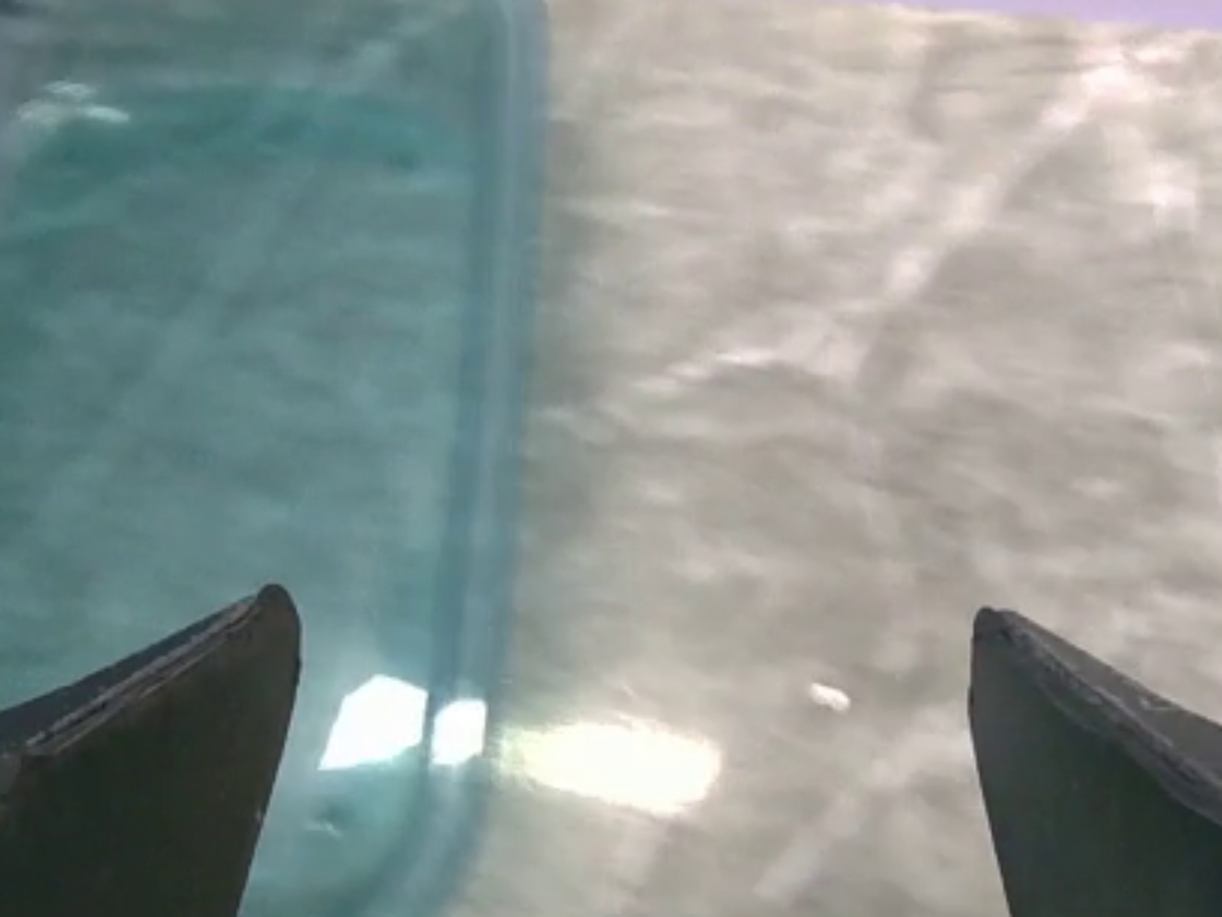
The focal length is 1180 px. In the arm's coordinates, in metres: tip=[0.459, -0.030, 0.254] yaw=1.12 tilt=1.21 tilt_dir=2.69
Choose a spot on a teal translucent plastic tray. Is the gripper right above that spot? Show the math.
Teal translucent plastic tray: pixel (130, 154)
Going straight down, the gripper lands at: (652, 787)
Offset right in the image ≈ -0.204 m
Offset up in the image ≈ 0.230 m
Image right, in the arm's axes = (cos(yaw), sin(yaw)) = (cos(1.12), sin(1.12)) = (0.436, 0.900)
Image up, in the arm's axes = (-sin(yaw), cos(yaw)) = (-0.900, 0.436)
Move = offset right · image right + offset up · image up = -0.204 · (0.436, 0.900) + 0.230 · (-0.900, 0.436) = (-0.296, -0.083) m
Target = tip + move = (0.459, -0.030) + (-0.296, -0.083) = (0.163, -0.113) m
Distance to move = √((-0.296)² + (-0.083)²) = 0.307 m
Lined up (within 0.02 m)? 0.307 ≥ 0.02, so no
